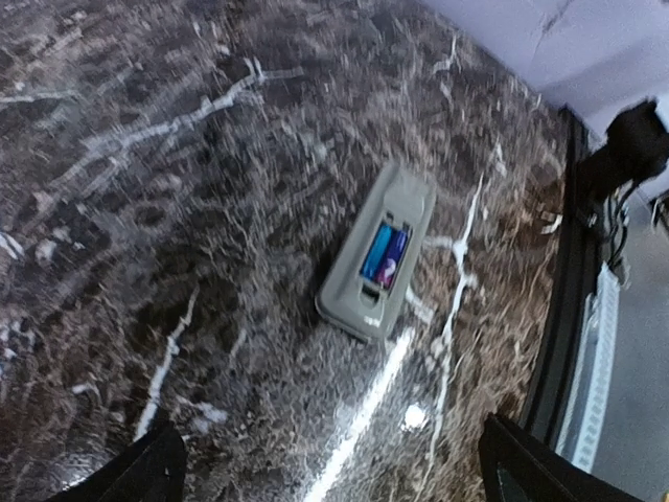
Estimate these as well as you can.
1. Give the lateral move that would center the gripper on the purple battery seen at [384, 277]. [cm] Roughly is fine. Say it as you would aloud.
right: three centimetres
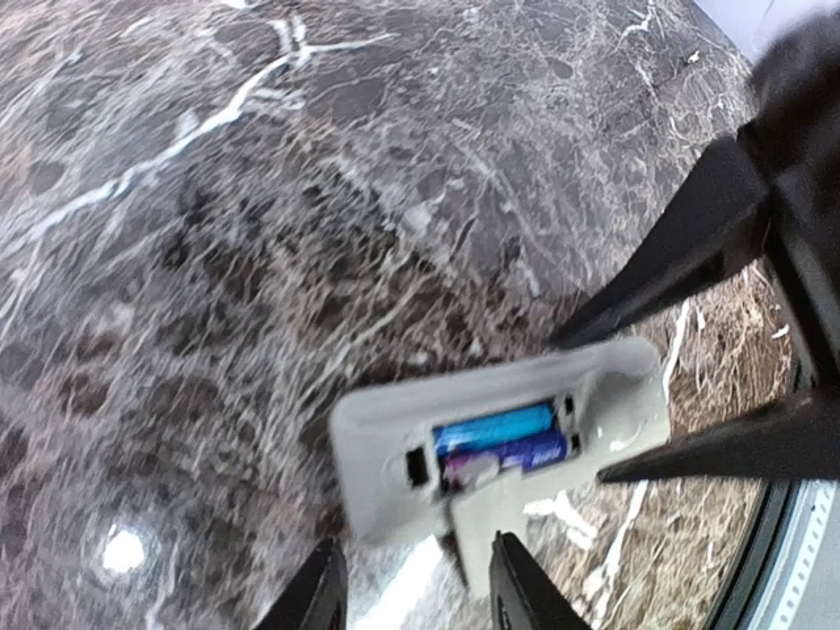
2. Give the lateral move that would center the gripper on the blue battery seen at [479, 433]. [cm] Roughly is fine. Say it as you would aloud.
right: two centimetres
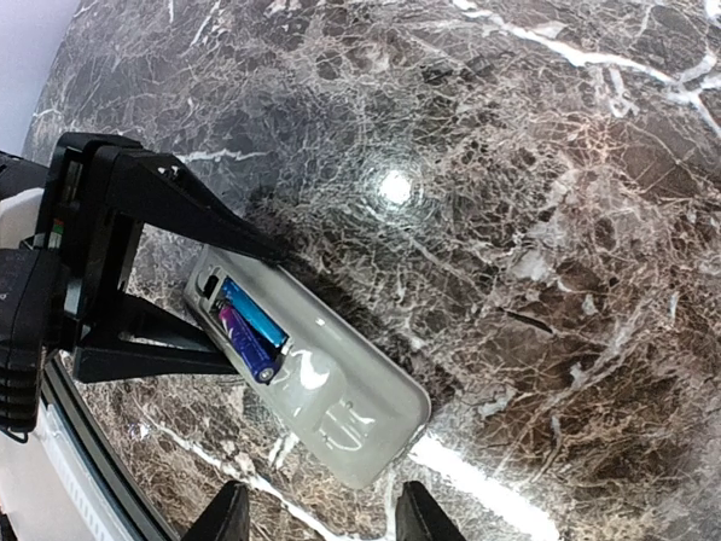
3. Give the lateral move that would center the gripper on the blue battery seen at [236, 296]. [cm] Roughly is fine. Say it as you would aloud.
left: four centimetres
